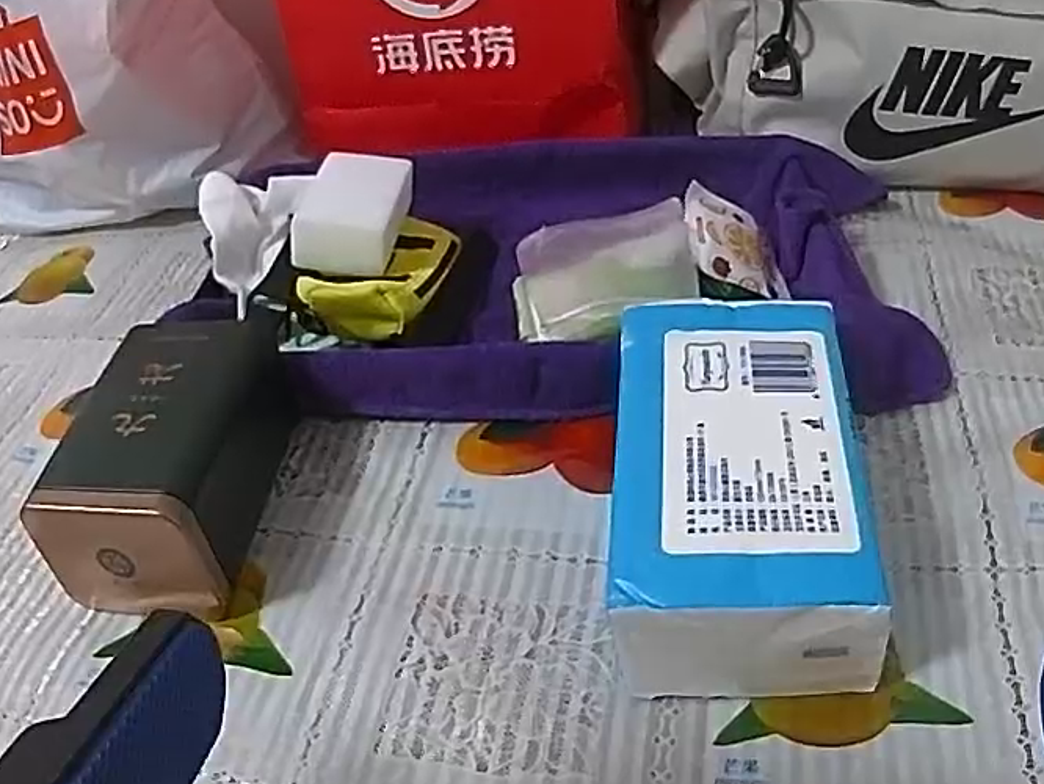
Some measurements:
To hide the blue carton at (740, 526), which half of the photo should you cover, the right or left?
Right
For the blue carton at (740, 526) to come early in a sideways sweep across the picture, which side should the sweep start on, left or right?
Right
